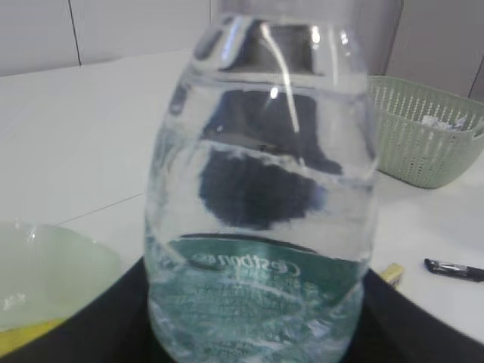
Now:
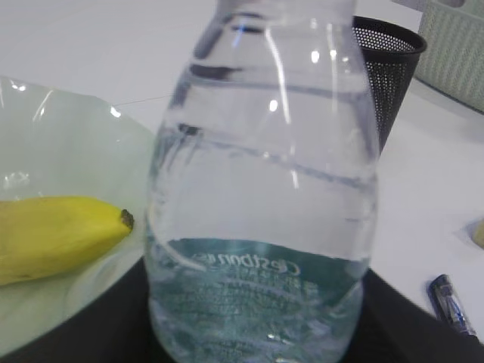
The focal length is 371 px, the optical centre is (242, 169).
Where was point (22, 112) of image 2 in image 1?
[15, 247]
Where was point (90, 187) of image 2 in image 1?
[73, 300]
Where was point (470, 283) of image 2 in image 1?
hidden
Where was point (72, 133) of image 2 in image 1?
[56, 258]
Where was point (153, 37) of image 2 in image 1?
[114, 137]
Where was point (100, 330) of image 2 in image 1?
on the gripper
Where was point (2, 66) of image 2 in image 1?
out of view
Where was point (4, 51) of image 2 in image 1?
out of view
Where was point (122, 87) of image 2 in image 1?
[90, 195]
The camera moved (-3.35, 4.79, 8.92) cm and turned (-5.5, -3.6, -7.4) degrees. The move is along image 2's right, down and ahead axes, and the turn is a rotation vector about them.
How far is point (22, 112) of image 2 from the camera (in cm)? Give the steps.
In image 1: (15, 247)
Lens distortion: small
With the camera's turn undone = (15, 247) rotated by (5.5, 3.6, 7.4) degrees = (43, 182)
Disparity in y = 182 - 112 = 70 px
Pixels from centre = 182 - 169 = 13 px
Depth = (focal length * move down - pixels from centre * move ahead) / disparity = (371 * 4.79 - 13 * 8.92) / 70 = (1777.09 - 115.96) / 70 = 1661.13 / 70 = 23.7 cm
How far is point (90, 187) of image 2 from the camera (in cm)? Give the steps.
In image 1: (73, 300)
Lens distortion: small
With the camera's turn undone = (73, 300) rotated by (5.5, 3.6, 7.4) degrees = (92, 238)
Disparity in y = 238 - 187 = 51 px
Pixels from centre = 238 - 169 = 69 px
Depth = (focal length * move down - pixels from centre * move ahead) / disparity = (371 * 4.79 - 69 * 8.92) / 51 = (1777.09 - 615.48) / 51 = 1161.61 / 51 = 22.8 cm
